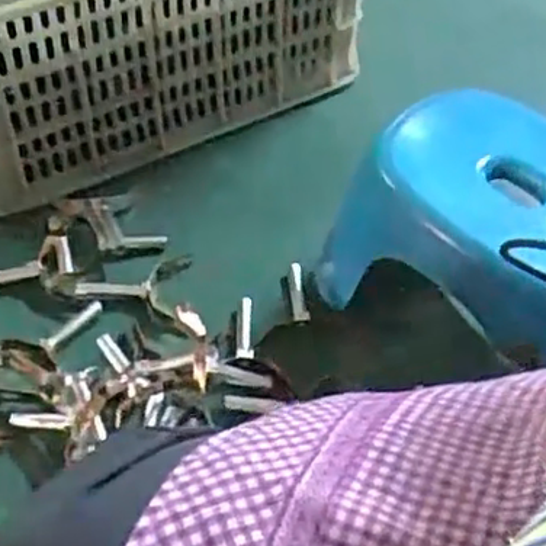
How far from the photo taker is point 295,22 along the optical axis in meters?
1.07

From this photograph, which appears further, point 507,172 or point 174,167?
point 174,167

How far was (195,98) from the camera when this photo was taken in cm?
106.7

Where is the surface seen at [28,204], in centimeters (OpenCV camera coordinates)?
(-28.6, -8.2, 103.5)

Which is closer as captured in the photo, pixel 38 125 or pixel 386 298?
pixel 386 298

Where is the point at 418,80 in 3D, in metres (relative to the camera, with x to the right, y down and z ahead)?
(0.219, -0.288, 1.273)

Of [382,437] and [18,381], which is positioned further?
[18,381]

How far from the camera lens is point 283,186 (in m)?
1.19

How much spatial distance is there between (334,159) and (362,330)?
0.40 meters

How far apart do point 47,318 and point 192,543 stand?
66.1 cm

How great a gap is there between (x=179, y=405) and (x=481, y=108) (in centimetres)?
42.0

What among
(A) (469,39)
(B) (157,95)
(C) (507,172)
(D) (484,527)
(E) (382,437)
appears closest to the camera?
(D) (484,527)

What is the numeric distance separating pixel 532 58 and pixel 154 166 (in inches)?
26.88

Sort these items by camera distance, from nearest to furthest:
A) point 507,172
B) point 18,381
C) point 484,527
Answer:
point 484,527 → point 507,172 → point 18,381

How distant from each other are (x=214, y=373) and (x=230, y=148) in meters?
0.39

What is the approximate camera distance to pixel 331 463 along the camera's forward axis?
13.70 inches

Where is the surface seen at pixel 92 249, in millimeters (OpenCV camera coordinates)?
(-200, -28, 981)

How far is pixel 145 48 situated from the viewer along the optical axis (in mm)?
985

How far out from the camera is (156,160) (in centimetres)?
108.4

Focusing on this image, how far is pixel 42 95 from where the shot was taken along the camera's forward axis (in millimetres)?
944

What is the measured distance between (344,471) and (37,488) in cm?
52.4

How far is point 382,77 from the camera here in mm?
1231

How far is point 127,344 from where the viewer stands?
915mm
